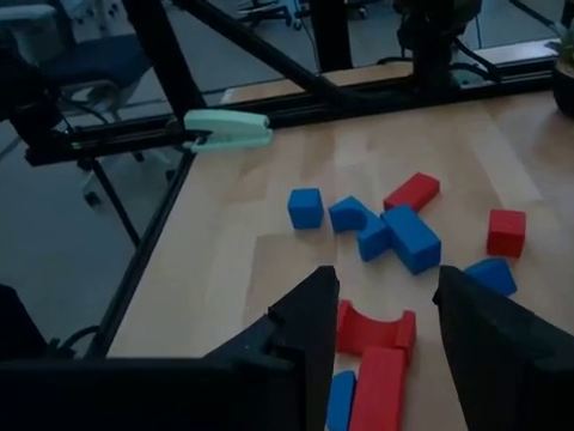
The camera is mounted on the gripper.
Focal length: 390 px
Question: Find the gripper-frame vertical offset from the pointing axis to the long red block located at column 379, row 399. Use mm. Roughly is fine.
Answer: down: 136

Question: Left or right of the claw is the blue block located at column 416, row 243?
Answer: right

Question: How far is the blue block located at column 416, row 243 from me, looking through this camera? Use mm. Roughly is fine.
Answer: 335

Question: Along the direction of approach, how far does the long red block located at column 379, row 399 lie ahead of the tips? Use mm. Roughly is fine.
Answer: 91

